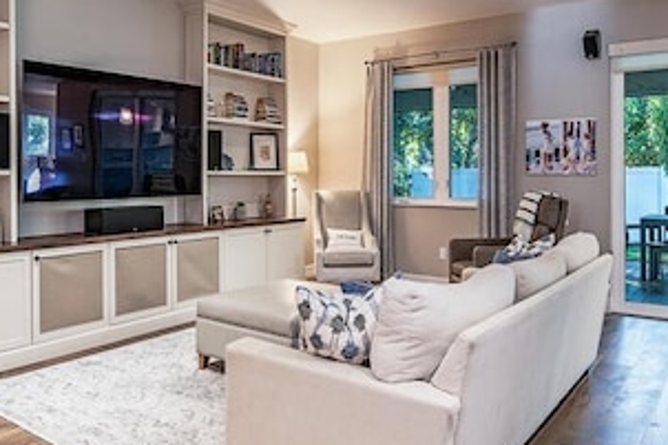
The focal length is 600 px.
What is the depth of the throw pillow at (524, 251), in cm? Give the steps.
Edges: (494, 255), (555, 241)
Physical span ≈ 34.2 cm
Apparent span = sqrt((555 - 494)^2 + (255 - 241)^2) = 63 px
Distance from the camera = focal length * physical span / apparent span = 600 * 34.2 / 63 = 325.7 cm
